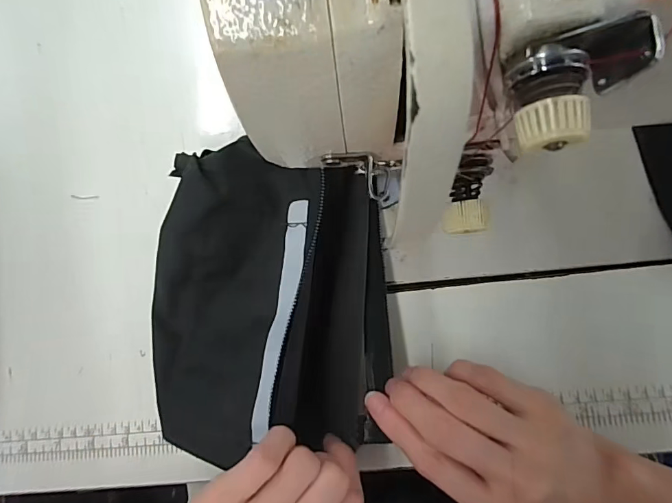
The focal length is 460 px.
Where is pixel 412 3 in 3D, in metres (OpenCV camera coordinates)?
(0.016, -0.052, 0.096)

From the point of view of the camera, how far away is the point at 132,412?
12.23 inches

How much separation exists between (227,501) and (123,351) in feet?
0.51

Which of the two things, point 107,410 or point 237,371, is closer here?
point 237,371

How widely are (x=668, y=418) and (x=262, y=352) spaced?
249 millimetres

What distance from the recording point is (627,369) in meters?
0.29

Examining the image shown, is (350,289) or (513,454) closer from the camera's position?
(513,454)

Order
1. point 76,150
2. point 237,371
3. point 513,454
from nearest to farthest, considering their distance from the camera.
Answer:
point 513,454, point 237,371, point 76,150

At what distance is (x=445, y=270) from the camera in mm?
303

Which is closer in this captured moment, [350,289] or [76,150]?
[350,289]

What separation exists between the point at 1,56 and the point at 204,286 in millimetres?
265

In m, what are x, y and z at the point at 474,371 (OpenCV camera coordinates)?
(0.071, 0.062, 0.238)

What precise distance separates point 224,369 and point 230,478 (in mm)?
73

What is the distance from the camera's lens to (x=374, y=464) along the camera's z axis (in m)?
0.30

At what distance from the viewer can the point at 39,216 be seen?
0.33 metres

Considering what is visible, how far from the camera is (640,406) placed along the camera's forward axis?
0.946ft

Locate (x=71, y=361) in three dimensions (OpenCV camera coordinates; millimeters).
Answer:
(-189, 79, 316)

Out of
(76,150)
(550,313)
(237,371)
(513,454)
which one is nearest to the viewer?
(513,454)

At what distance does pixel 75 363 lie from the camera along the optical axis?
31.6 cm

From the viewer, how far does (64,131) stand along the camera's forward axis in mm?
342

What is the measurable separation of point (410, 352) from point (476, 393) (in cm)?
7.2

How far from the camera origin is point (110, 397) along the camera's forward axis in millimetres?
313

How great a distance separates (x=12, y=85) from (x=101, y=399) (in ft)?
0.83
